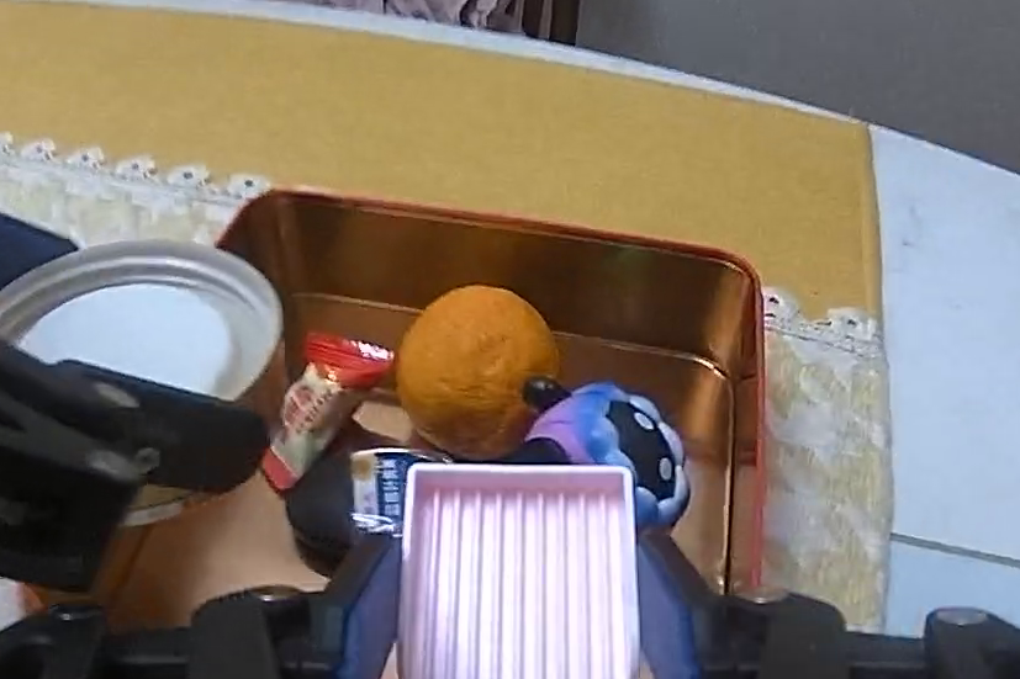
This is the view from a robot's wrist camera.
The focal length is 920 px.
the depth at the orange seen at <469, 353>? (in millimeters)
Roughly 275 mm
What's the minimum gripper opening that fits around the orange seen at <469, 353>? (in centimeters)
Roughly 4.0 cm
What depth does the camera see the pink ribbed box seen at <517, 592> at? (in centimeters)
Roughly 14.8 cm
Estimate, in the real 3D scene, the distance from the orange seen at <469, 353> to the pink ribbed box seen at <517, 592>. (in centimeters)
Roughly 13.3 cm
